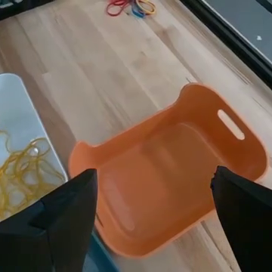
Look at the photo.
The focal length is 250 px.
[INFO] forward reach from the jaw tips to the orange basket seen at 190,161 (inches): 9
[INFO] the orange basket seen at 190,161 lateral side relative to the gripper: right
